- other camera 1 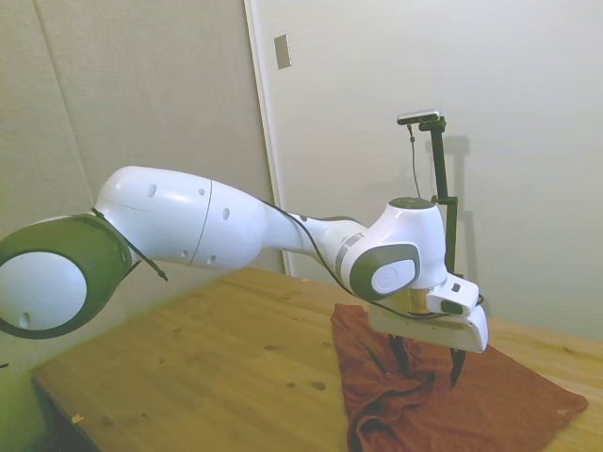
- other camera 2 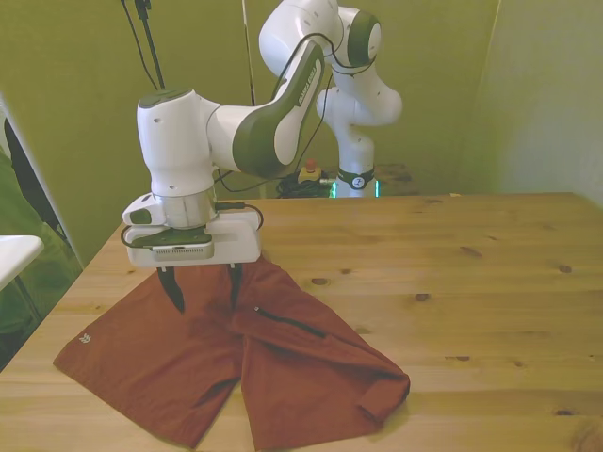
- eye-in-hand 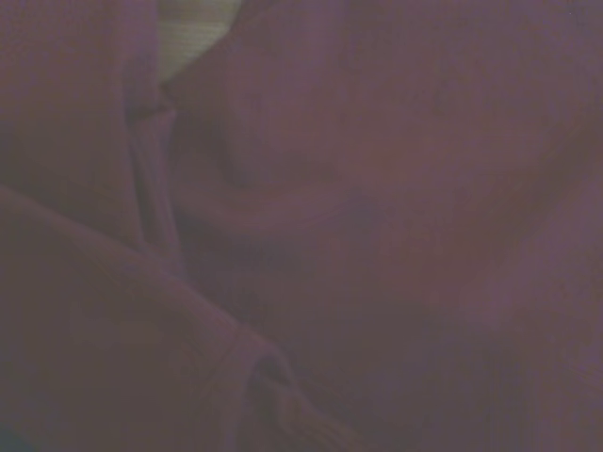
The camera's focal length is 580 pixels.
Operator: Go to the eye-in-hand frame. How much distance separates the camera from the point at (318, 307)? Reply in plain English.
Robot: The camera is 175 mm from the point at (318, 307).
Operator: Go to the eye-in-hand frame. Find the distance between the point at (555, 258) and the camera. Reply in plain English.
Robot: Maybe 180 mm.
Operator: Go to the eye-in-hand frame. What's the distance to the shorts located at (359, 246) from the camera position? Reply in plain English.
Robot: 179 mm or so.
